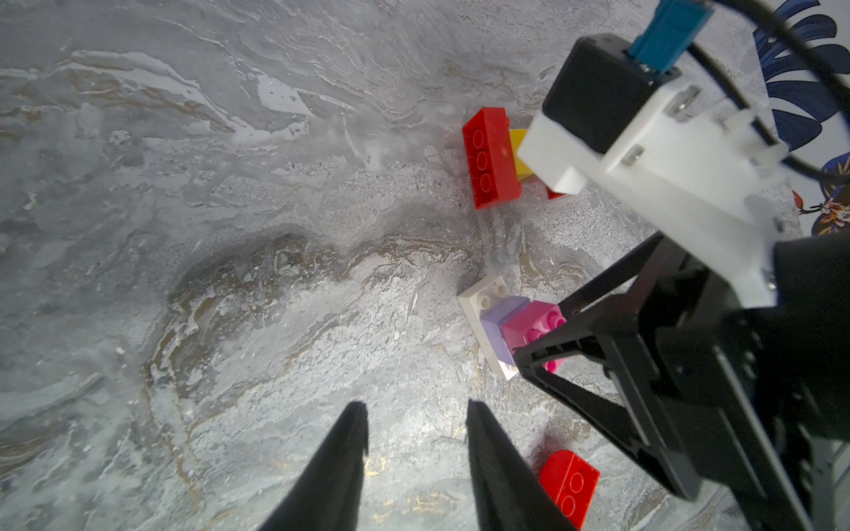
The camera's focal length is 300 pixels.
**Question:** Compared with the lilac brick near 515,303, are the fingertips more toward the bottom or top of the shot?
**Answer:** bottom

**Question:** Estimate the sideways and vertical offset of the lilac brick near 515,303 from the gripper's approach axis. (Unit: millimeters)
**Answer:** right by 69 millimeters, down by 38 millimeters

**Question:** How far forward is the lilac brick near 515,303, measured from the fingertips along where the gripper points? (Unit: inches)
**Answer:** 4.4 inches

